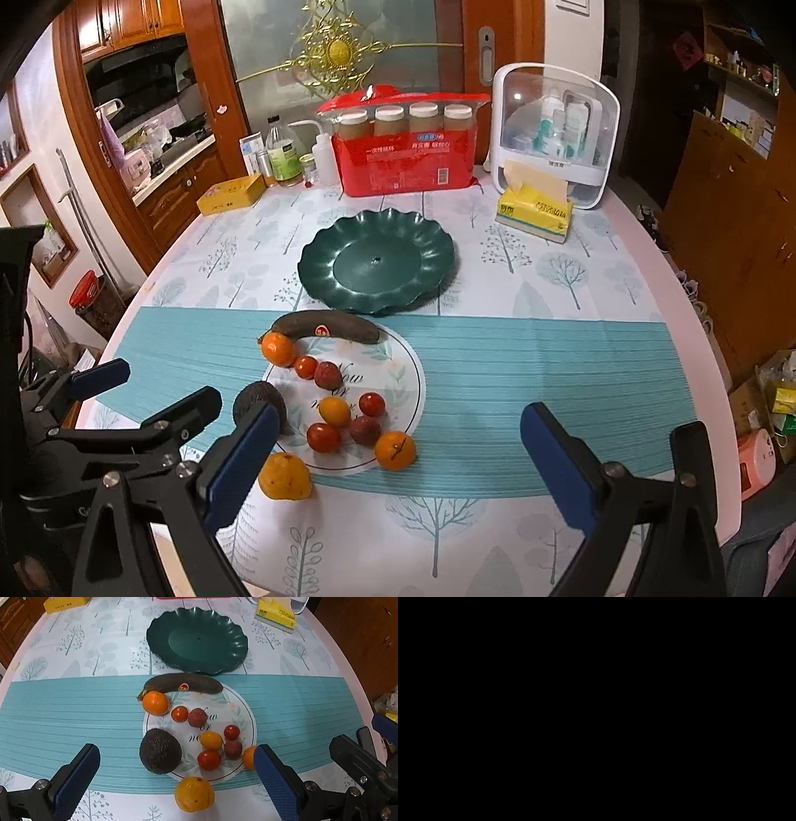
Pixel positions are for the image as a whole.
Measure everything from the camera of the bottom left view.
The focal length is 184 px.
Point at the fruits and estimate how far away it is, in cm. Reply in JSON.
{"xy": [210, 741], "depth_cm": 27.5}
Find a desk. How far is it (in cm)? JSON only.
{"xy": [56, 718], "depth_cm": 31.2}
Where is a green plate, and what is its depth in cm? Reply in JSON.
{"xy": [197, 641], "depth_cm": 42.7}
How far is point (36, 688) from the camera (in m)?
0.35
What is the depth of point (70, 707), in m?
0.33
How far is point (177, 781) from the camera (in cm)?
26.3
